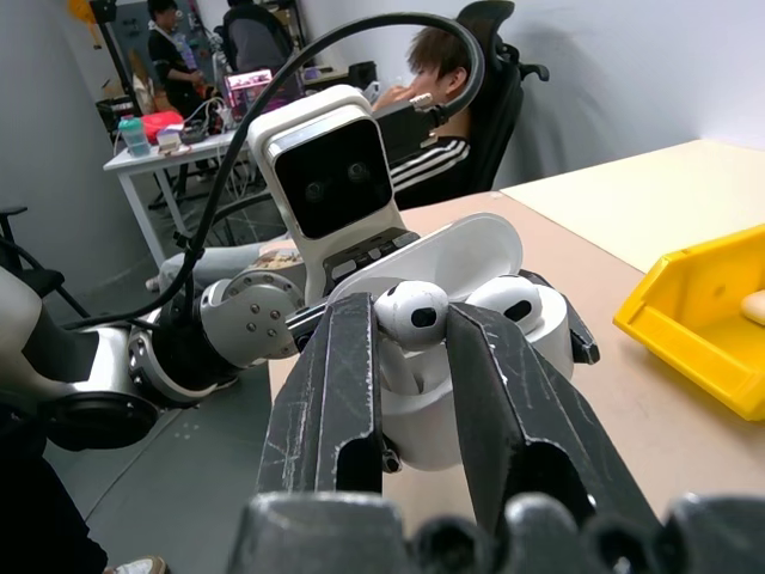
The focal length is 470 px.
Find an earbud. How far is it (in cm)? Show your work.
Location: (510, 295)
Edges: (484, 284), (541, 315)
Size in the image = sqrt((541 - 484)**2 + (315 - 284)**2) = 65 px
Actual size ~ 1.6 cm
Distance = focal length * actual size / size in the image = 470 * 1.6 / 65 = 11.6 cm
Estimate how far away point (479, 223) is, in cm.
16.6
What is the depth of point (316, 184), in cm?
17.4
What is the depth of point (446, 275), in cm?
16.8
